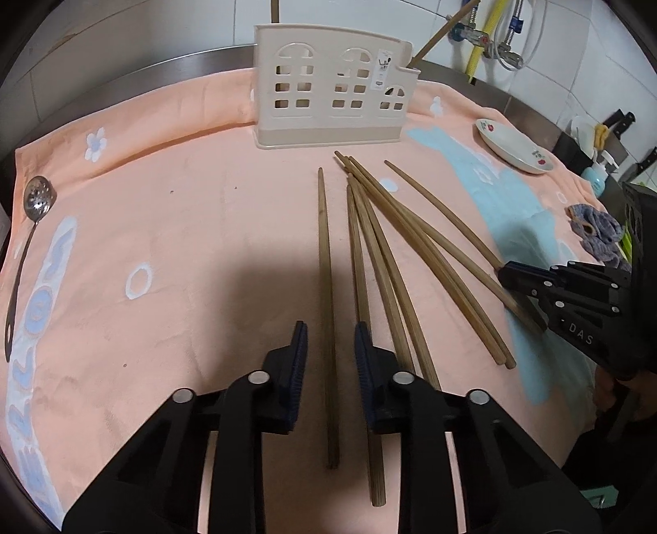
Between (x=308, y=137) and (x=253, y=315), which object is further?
(x=308, y=137)

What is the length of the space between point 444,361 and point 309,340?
8.2 centimetres

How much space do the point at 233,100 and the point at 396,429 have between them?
34.6 centimetres

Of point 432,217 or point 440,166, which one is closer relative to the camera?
point 432,217

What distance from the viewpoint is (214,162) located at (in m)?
0.227

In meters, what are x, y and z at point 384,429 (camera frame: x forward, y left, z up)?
(0.066, -0.017, -0.051)

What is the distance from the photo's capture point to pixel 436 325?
149 mm

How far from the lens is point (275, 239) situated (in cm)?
17.5

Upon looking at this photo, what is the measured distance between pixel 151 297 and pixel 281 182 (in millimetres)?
145

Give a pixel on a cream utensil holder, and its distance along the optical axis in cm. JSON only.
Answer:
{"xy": [328, 90], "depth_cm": 21.5}

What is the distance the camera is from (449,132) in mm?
374

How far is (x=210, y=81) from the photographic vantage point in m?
0.222

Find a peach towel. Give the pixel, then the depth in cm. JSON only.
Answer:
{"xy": [164, 226], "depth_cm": 17.0}

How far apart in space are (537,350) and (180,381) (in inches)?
9.73

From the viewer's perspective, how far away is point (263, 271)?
6.23 inches

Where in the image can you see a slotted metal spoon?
(39,197)

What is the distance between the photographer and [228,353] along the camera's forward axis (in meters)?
0.124

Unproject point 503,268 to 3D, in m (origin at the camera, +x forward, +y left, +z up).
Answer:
(0.175, -0.143, -0.002)

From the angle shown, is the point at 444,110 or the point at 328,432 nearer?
the point at 328,432

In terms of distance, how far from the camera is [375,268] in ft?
0.556
